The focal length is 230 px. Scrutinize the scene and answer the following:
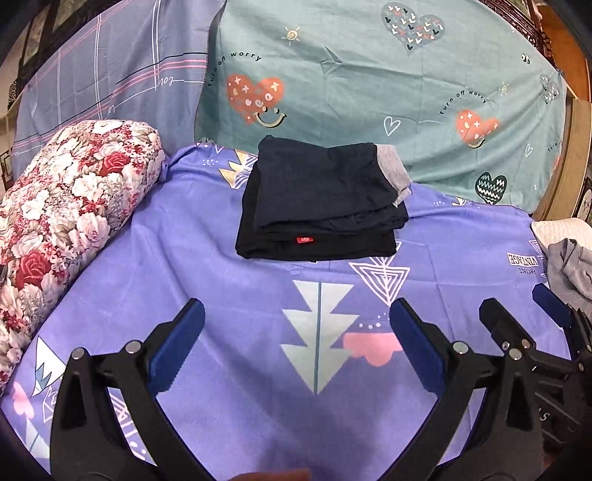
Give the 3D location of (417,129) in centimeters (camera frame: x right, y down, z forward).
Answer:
(30.6, -26.7, 46.4)

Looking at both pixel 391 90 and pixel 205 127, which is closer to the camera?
pixel 391 90

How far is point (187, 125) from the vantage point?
1.525ft

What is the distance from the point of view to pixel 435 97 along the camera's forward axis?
0.41 m

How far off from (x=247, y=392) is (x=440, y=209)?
0.51m

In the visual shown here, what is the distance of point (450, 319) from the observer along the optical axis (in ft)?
0.89

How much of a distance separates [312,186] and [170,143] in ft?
1.41

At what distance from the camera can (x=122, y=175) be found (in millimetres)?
356

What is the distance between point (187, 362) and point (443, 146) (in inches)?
27.03

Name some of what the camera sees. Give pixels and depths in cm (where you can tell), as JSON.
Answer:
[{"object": "teal heart-print sheet", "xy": [370, 93], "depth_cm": 43.3}, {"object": "floral rolled quilt", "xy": [63, 211]}, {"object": "purple patterned sheet", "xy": [229, 296], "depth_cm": 29.7}]

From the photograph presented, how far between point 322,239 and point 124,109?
687mm

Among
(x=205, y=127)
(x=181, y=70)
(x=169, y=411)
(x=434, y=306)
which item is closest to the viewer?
(x=169, y=411)

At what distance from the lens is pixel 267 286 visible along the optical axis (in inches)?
12.43

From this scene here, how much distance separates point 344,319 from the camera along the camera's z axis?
11.16 inches

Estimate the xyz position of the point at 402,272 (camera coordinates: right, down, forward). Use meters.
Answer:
(0.176, 0.061, 0.343)

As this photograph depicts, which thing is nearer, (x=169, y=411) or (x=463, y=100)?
(x=169, y=411)

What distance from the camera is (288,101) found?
0.47m

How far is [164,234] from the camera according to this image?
371 mm
